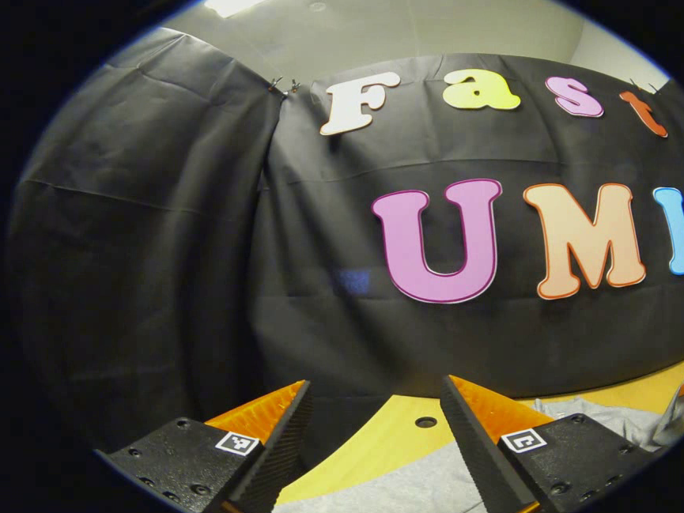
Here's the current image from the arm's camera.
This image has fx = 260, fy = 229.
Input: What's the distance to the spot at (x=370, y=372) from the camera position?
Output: It's 638 millimeters away.
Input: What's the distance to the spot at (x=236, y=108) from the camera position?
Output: It's 643 millimeters away.
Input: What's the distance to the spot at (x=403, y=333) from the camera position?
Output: It's 592 millimeters away.
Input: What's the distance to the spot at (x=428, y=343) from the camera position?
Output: It's 561 millimeters away.
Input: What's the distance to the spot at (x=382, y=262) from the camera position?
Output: It's 630 millimeters away.
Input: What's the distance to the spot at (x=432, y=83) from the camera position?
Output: It's 616 millimeters away.
